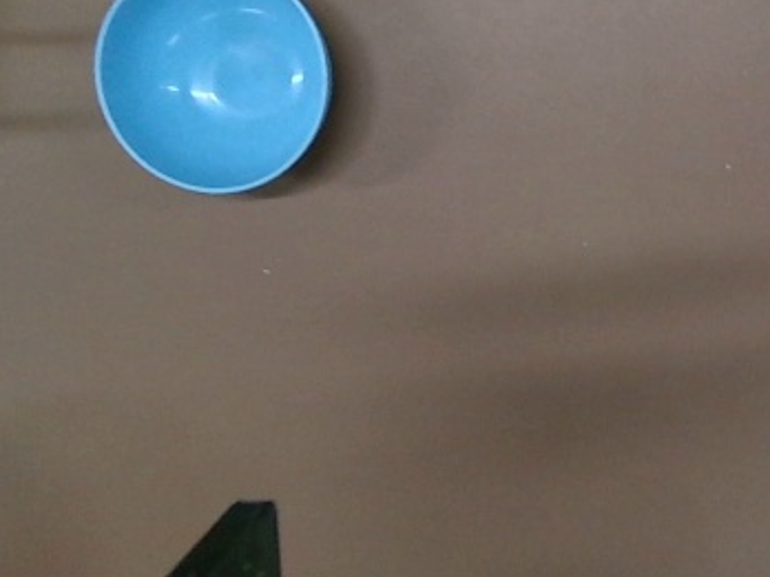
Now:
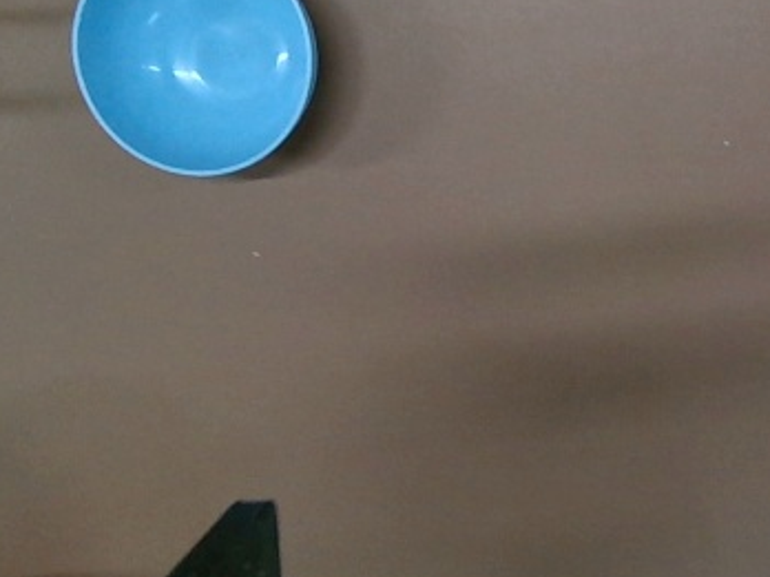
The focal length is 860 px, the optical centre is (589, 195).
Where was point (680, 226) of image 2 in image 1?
[682, 247]
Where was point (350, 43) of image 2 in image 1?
[363, 66]
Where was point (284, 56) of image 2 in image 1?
[299, 77]
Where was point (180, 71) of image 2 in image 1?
[197, 92]
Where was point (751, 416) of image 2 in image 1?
[751, 436]
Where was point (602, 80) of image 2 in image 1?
[608, 105]
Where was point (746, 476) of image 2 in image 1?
[746, 495]
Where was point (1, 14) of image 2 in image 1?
[24, 35]
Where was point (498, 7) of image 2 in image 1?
[508, 33]
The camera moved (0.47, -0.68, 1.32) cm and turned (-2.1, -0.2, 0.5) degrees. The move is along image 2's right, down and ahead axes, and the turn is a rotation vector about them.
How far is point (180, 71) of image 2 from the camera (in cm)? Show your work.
Same point in image 1: (197, 92)
Lens distortion: small
Corrected for the turn = (197, 92) rotated by (2.1, 0.2, -0.5) degrees = (198, 63)
Disparity in x = 198 - 180 = 18 px
Pixels from centre = 198 - 589 = -391 px
Depth = (focal length * move right - pixels from centre * move ahead) / disparity = (860 * 0.47 - (-391) * 1.32) / 18 = (404.2 - (-516.12)) / 18 = 920.32 / 18 = 51.1 cm
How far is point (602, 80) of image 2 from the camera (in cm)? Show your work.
Same point in image 1: (608, 105)
Lens distortion: small
Corrected for the turn = (608, 105) rotated by (2.1, 0.2, -0.5) degrees = (610, 73)
Disparity in x = 610 - 602 = 8 px, too small to triangulate
Estimated depth: about 51.7 cm
